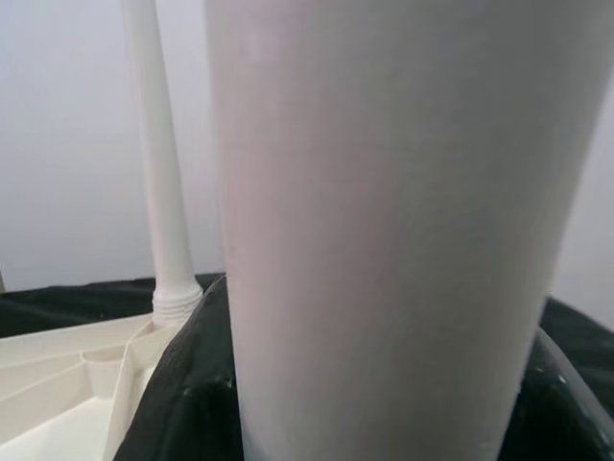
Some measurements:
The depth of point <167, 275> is three hundred forty-six millimetres.
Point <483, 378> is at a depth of sixty-two millimetres.
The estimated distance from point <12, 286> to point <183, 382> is six hundred forty-nine millimetres.
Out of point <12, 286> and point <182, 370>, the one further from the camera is point <12, 286>.
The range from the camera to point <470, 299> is fifty-six millimetres.
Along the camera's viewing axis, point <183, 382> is fifty-nine millimetres out.
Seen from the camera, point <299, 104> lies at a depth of forty-nine millimetres.
